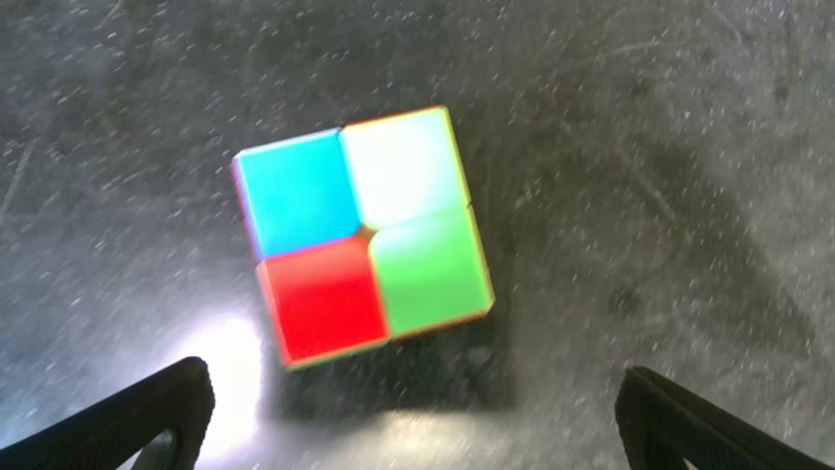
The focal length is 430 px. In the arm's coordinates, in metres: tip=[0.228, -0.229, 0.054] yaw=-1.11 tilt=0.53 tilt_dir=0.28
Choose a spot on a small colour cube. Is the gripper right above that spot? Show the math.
Small colour cube: at (363, 235)
Going straight down, the gripper lands at: (401, 329)
Error right in the picture ≈ -0.013 m
Error up in the picture ≈ 0.031 m
Picture right, in the arm's axes = (cos(yaw), sin(yaw)) = (cos(-1.11), sin(-1.11)) = (0.445, -0.896)
Picture up, in the arm's axes = (-sin(yaw), cos(yaw)) = (0.896, 0.445)
Move = error right · picture right + error up · picture up = -0.013 · (0.445, -0.896) + 0.031 · (0.896, 0.445) = (0.022, 0.025) m
Target = tip + move = (0.228, -0.229) + (0.022, 0.025) = (0.250, -0.204) m
Distance to move = √(0.022² + 0.025²) = 0.033 m
Lined up (within 0.02 m)? 0.033 ≥ 0.02, so no
